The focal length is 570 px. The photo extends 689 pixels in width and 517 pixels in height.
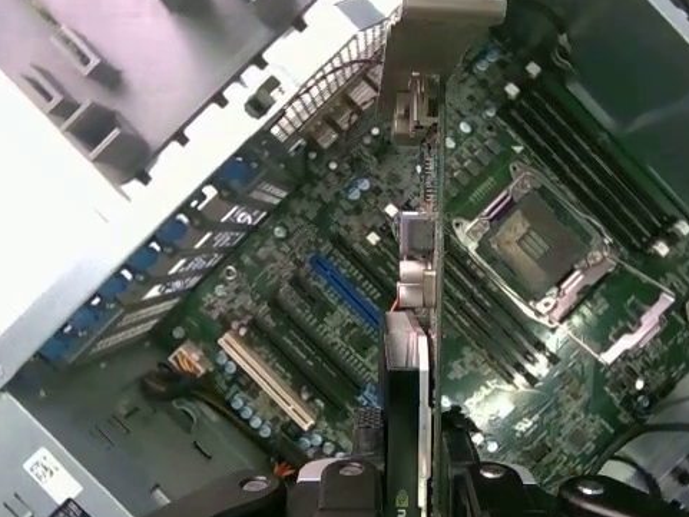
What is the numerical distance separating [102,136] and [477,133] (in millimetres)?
259

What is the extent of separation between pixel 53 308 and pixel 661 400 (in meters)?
0.381

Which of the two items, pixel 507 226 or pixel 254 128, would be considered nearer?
pixel 254 128

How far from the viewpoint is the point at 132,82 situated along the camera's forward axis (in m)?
0.416

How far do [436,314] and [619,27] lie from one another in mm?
215

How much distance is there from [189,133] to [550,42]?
0.258 meters

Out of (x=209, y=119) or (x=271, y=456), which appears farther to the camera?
(x=209, y=119)

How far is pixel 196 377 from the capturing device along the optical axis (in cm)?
36.2

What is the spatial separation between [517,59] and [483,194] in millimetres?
96

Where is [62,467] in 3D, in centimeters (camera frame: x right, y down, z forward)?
(-12.5, 9.3, 26.0)

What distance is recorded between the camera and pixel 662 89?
0.282 metres

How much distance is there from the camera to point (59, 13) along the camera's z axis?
415 millimetres

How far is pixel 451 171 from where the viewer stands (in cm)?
38.6

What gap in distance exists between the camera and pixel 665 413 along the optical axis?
0.383m

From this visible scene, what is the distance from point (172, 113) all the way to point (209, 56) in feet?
0.162

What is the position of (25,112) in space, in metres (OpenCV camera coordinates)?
(-0.233, -0.107, 0.426)

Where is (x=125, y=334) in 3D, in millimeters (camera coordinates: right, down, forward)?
(-130, 45, 347)

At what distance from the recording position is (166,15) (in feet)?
1.355

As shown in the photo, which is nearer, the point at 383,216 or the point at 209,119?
the point at 383,216

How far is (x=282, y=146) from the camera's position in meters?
0.342

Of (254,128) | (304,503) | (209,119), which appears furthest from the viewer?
(209,119)

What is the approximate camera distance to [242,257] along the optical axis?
1.313ft

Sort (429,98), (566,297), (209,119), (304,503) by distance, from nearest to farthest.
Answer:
(304,503) < (429,98) < (566,297) < (209,119)
